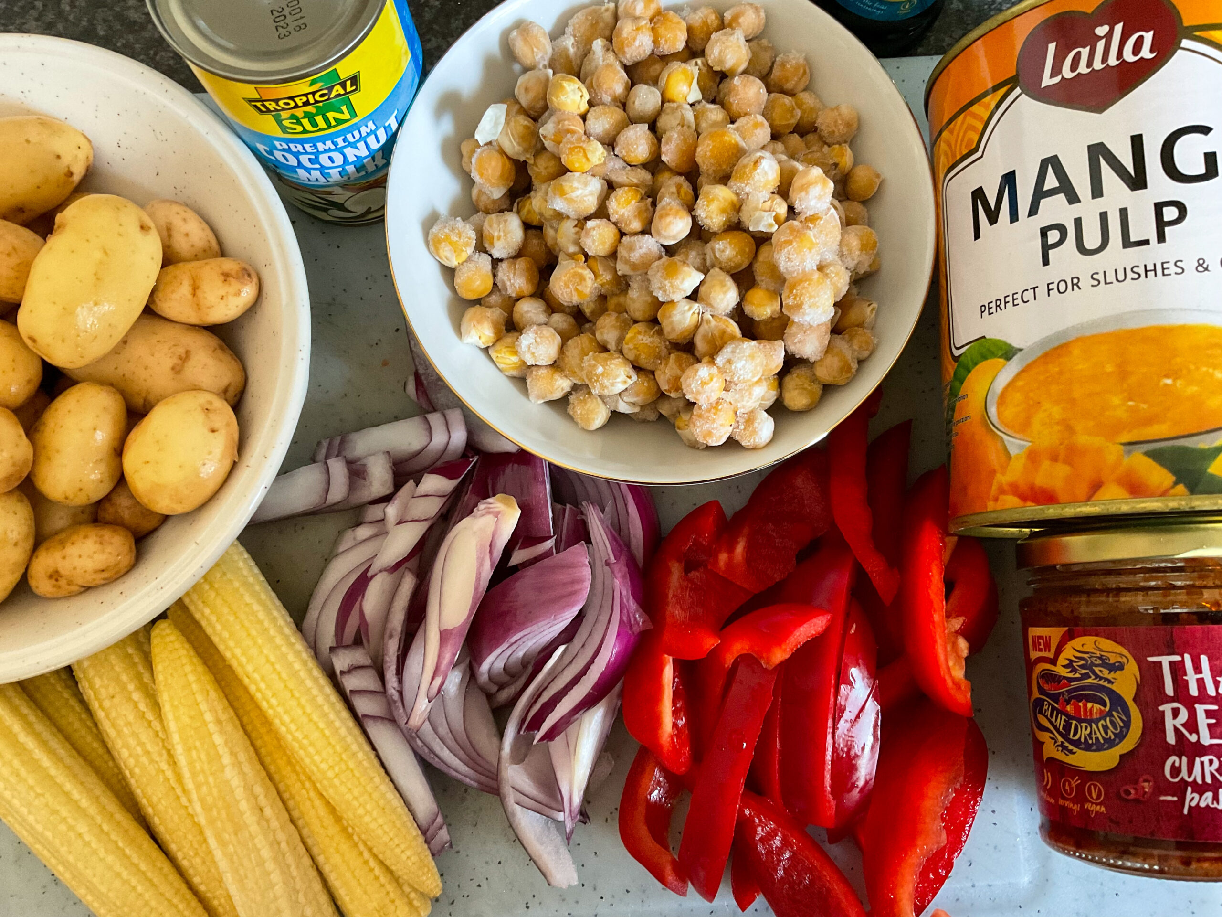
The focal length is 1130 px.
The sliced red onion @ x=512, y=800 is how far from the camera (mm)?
It's roughly 313 millimeters from the lens.
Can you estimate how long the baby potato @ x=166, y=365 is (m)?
It measures roughly 0.045 meters.
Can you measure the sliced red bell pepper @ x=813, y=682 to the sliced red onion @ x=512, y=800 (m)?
About 0.089 meters apart.
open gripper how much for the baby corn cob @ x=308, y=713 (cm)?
Around 1.9 centimeters, I'd say.
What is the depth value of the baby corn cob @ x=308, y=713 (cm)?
The baby corn cob @ x=308, y=713 sits about 29.8 centimeters away.
